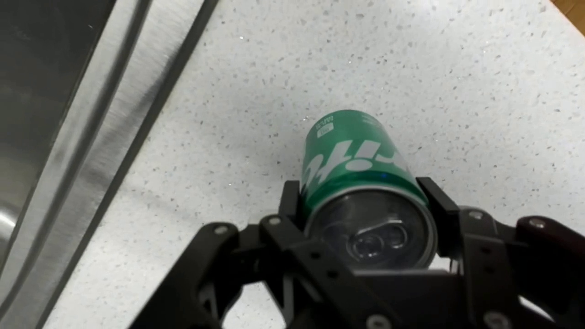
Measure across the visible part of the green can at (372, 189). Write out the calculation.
Actual size ≈ 4.7 cm
Edges: (301, 194), (418, 186)
Apparent size = √((418 − 301)² + (194 − 186)²) = 117 px
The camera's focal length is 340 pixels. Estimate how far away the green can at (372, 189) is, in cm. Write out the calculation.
Distance = focal length × actual size / apparent size = 340 × 4.7 / 117 = 13.7 cm
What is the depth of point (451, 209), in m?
0.133
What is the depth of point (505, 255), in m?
0.096
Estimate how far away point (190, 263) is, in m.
0.099
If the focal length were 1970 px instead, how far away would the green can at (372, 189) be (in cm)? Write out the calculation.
Distance = focal length × actual size / apparent size = 1970 × 4.7 / 117 = 79.1 cm
